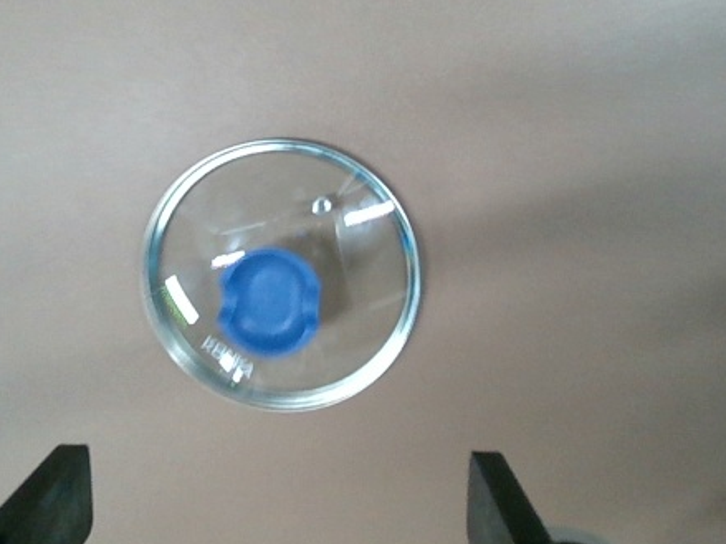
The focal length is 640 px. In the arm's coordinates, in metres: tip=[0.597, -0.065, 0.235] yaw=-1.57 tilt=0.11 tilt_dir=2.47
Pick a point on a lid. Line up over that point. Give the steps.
Lid: at (349, 257)
Spot straight below the gripper: (331, 277)
Offset right in the image ≈ 0.012 m
Offset up in the image ≈ 0.013 m
Image right, in the arm's axes = (cos(yaw), sin(yaw)) = (cos(-1.57), sin(-1.57)) = (0.001, -1.000)
Image up, in the arm's axes = (-sin(yaw), cos(yaw)) = (1.000, 0.001)
Move = offset right * image right + offset up * image up = 0.012 * (0.001, -1.000) + 0.013 * (1.000, 0.001) = (0.013, -0.012) m
Goal = tip + move = (0.597, -0.065) + (0.013, -0.012) = (0.610, -0.077) m
Distance to move = sqrt(0.013^2 + (-0.012)^2) = 0.018 m
Lined up before moving (within 0.02 m)? 0.018 < 0.02, so yes
